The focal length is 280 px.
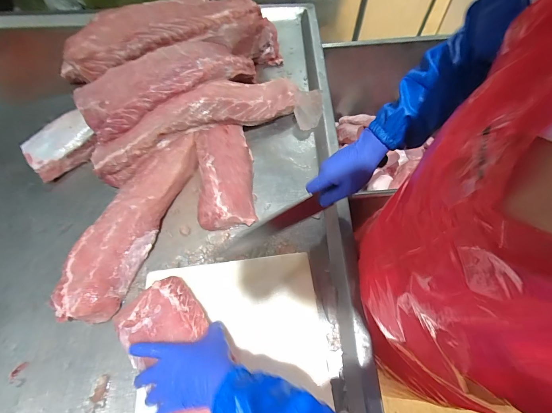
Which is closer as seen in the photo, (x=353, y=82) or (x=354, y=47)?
(x=354, y=47)

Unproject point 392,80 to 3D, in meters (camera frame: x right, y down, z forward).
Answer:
(0.537, -0.579, 1.301)

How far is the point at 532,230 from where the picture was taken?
0.518ft

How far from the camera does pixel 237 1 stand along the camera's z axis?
699 millimetres

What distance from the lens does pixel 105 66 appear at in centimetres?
61.0

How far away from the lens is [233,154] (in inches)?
24.12

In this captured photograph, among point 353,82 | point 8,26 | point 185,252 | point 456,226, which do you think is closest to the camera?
point 456,226

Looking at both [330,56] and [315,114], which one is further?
[330,56]

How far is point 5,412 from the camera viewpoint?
448mm

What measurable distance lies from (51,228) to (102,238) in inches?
5.95

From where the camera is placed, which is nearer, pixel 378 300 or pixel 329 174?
pixel 378 300

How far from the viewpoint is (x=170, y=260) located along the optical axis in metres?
0.56

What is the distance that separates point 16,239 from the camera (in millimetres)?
566

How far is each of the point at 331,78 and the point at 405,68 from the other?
0.37m

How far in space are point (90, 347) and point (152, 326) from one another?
0.15 m

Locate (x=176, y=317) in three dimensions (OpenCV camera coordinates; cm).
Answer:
(-15.7, 17.6, 44.7)

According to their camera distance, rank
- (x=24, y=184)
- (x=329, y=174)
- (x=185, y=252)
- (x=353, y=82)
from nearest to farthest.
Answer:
(x=329, y=174)
(x=185, y=252)
(x=24, y=184)
(x=353, y=82)

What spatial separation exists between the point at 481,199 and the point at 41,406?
66.2cm

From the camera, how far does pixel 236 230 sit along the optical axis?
588mm

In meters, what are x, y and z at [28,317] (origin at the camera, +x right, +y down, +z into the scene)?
(-0.445, 0.200, 0.508)

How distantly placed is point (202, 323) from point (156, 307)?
7.8 centimetres

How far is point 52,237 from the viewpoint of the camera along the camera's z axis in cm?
57.6

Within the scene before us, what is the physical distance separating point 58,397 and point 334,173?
0.58 metres
